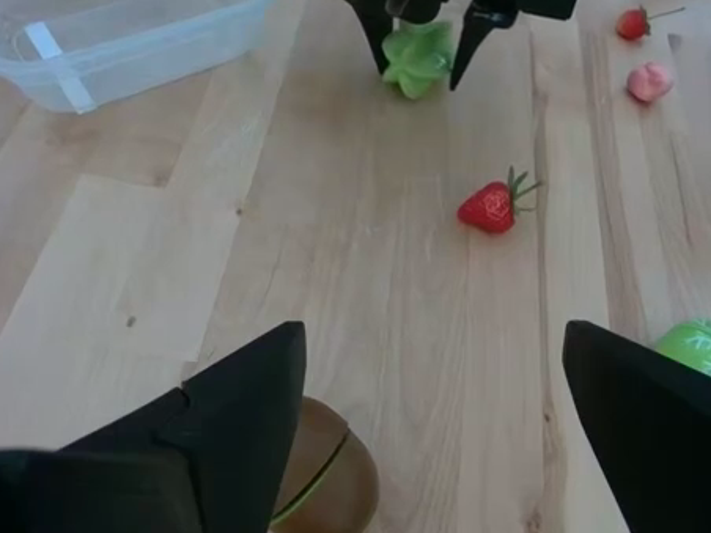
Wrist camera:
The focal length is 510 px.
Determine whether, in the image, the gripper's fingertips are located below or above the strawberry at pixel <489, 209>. Below.
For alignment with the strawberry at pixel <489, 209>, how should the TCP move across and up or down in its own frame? 4.8 cm to the right, 2.2 cm down.
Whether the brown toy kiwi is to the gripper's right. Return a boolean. False
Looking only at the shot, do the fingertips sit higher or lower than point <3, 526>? Higher.
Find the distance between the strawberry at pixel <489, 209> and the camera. 31.1 cm.
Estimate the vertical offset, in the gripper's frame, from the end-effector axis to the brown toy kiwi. 10.1 cm down.
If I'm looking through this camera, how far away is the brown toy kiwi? 20.3 cm.
